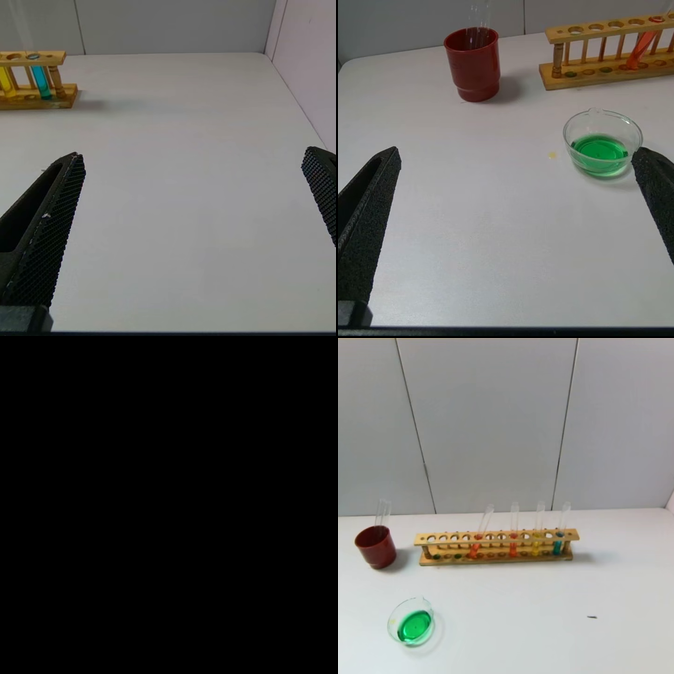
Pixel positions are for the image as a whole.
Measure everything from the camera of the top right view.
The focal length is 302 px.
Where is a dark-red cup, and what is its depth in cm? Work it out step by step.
Position in the image: (473, 63)
Endpoints: (449, 66), (498, 63)
Size in the image = √((498 - 449)² + (66 - 63)²) = 49 px
Actual size ≈ 7.3 cm
Distance from the camera = focal length × actual size / size in the image = 302 × 7.3 / 49 = 45.0 cm
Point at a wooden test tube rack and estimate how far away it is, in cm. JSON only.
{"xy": [602, 64], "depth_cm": 49.8}
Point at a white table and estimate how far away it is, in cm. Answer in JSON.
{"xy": [486, 224], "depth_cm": 32.7}
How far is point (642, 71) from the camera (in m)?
0.477
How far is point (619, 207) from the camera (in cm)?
32.4
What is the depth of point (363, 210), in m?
0.089
